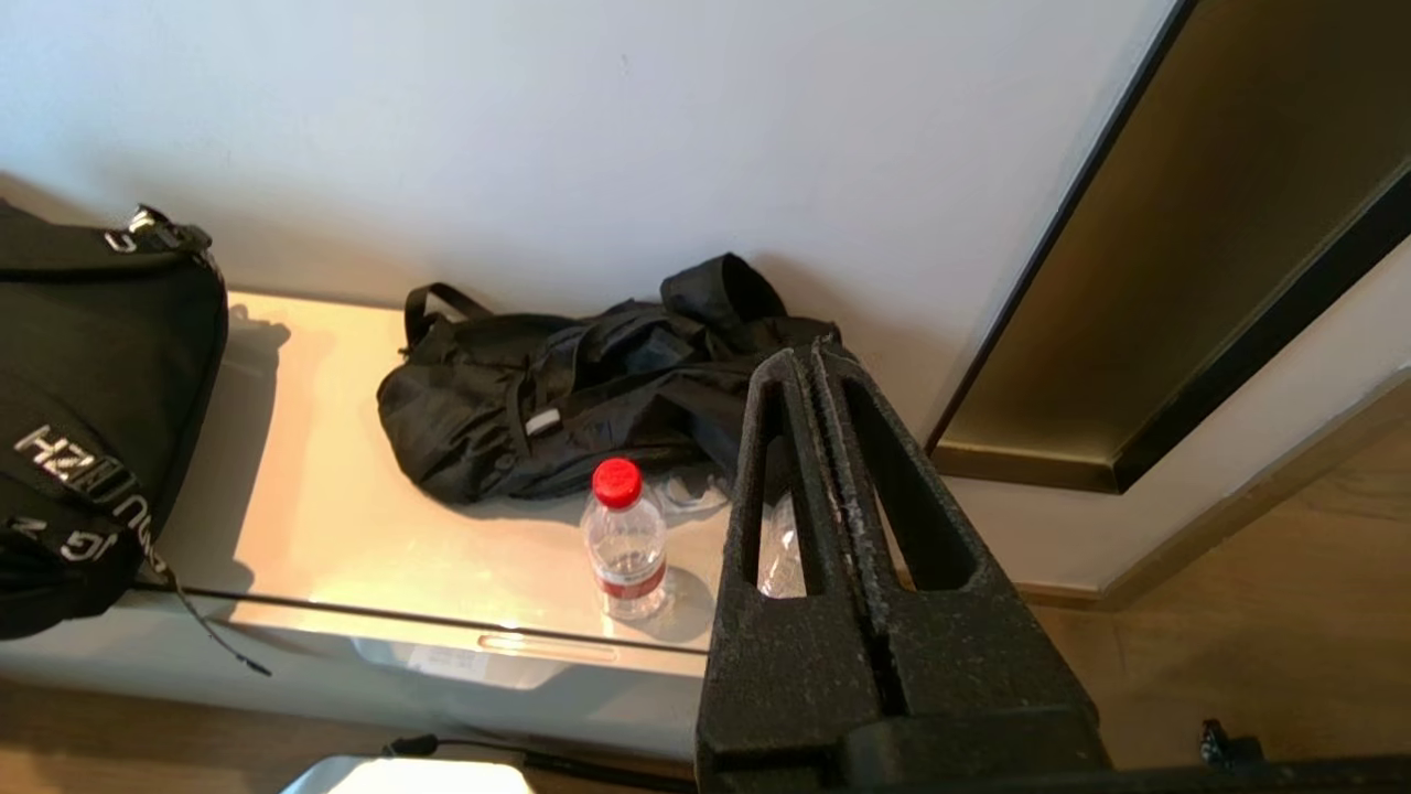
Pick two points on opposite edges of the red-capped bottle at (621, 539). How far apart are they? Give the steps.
Actual size ≈ 5.9 cm
Edges: (589, 549), (667, 527)
Size in pixels = √((667 − 589)² + (549 − 527)²) = 81 px
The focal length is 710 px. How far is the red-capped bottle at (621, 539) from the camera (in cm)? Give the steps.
Depth = focal length × actual size / size in pixels = 710 × 5.9 / 81 = 51.7 cm
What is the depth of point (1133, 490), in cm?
105.9
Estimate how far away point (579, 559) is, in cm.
64.4
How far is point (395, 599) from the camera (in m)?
0.622
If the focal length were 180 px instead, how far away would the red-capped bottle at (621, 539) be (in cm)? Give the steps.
Depth = focal length × actual size / size in pixels = 180 × 5.9 / 81 = 13.1 cm
